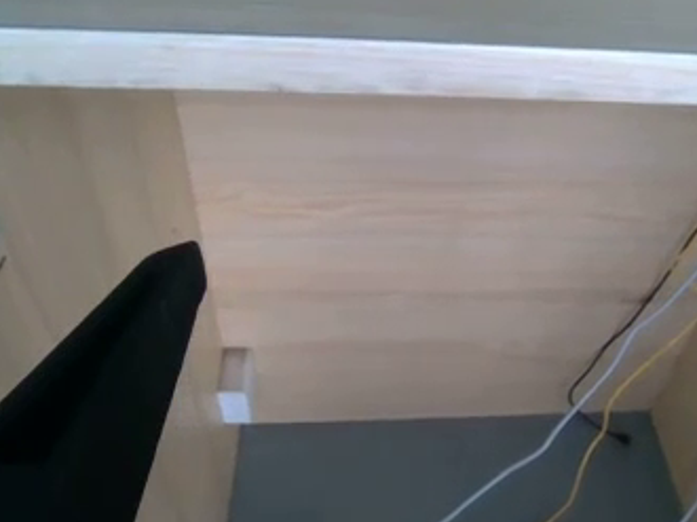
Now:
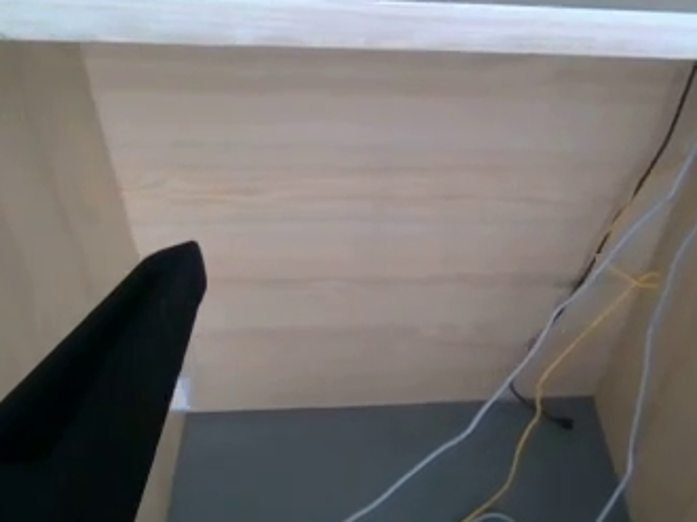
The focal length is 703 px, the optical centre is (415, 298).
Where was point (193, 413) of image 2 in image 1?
[251, 424]
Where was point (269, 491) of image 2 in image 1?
[329, 507]
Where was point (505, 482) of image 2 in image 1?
[567, 499]
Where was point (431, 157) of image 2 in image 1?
[515, 172]
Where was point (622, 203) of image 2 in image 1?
out of view
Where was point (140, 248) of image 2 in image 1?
[211, 262]
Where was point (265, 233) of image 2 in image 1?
[338, 248]
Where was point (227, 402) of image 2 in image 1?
[289, 414]
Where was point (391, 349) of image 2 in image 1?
[453, 363]
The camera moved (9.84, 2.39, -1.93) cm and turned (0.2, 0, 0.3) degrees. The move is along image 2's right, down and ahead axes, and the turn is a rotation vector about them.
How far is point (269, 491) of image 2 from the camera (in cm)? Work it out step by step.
In image 1: (329, 507)
Lens distortion: small
Without the rotation = (329, 507) rotated by (-0.2, 0, -0.3) degrees = (330, 510)
Parallax in x = 330 - 269 = 61 px
Pixels from centre = 330 - 415 = -85 px
Depth = (focal length * move right - pixels from centre * move ahead) / parallax = (703 * 9.84 - (-85) * (-1.93)) / 61 = (6917.52 - 164.05) / 61 = 6753.47 / 61 = 110.7 cm
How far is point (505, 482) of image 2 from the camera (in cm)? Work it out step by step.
In image 1: (567, 499)
Lens distortion: small
Without the rotation = (567, 499) rotated by (-0.2, 0, -0.3) degrees = (568, 501)
Parallax in x = 568 - 505 = 63 px
Pixels from centre = 568 - 415 = 153 px
Depth = (focal length * move right - pixels from centre * move ahead) / parallax = (703 * 9.84 - 153 * (-1.93)) / 63 = (6917.52 - (-295.29)) / 63 = 7212.81 / 63 = 114.5 cm
